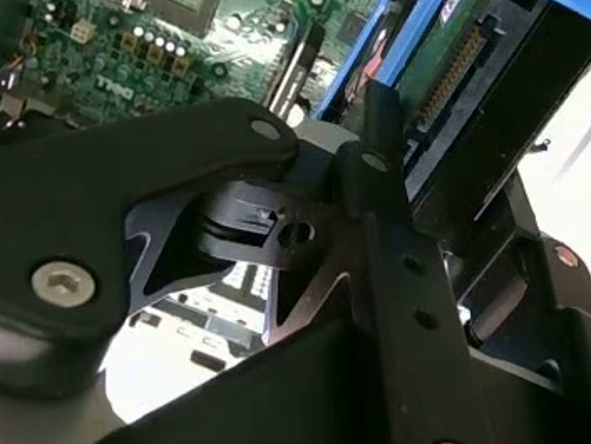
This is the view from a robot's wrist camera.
how far between the spot at 12,22 and the spot at 256,196
Answer in centimetres. -> Roughly 40.6 centimeters
How far away from the viewer does the spot at 44,381 sit (centimetres)? -> Roughly 7.1 centimeters
Which has the lower depth value, the spot at 185,225 or the spot at 295,387? -> The spot at 295,387
Please compute the straight-line distance between the spot at 295,387 and the spot at 185,225. Answer in centimetres. -> Roughly 4.1 centimeters
